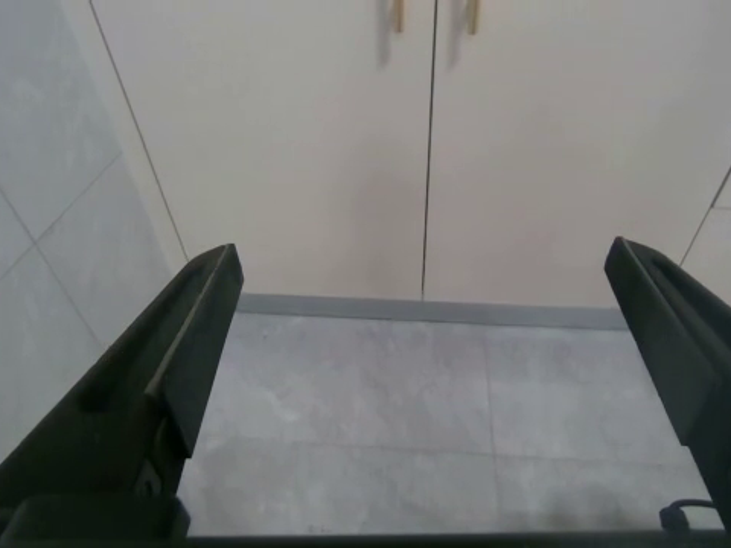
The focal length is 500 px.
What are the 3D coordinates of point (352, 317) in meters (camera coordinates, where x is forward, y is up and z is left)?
(0.981, -0.085, 0.025)

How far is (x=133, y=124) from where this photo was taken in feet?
2.182

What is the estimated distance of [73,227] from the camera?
0.602 m

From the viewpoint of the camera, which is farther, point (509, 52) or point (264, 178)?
point (264, 178)

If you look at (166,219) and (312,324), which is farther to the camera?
(312,324)

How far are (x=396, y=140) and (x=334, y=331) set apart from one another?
1.448 ft

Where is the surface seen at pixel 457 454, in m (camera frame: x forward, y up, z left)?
(0.774, -0.286, -0.147)

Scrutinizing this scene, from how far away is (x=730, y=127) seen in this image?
0.588m

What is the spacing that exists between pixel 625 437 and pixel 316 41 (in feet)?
2.455

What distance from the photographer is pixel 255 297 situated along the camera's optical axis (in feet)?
3.168

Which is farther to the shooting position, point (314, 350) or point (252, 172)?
point (314, 350)

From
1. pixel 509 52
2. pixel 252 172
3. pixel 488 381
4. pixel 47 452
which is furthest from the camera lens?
pixel 488 381

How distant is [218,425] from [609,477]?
0.633 metres

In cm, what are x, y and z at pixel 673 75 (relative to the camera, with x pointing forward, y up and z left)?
(55.2, 23.1, -35.8)

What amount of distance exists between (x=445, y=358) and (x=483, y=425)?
0.149m

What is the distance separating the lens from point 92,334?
0.644 metres

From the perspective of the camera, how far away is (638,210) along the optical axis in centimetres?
69.0

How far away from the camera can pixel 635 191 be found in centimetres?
66.6

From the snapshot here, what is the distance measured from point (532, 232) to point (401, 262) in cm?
21.0

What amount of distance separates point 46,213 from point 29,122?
0.096 metres

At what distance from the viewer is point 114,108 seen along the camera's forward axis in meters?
0.651

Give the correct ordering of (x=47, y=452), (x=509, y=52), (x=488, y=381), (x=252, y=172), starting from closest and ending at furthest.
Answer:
(x=47, y=452) → (x=509, y=52) → (x=252, y=172) → (x=488, y=381)

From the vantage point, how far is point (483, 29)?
0.541 metres
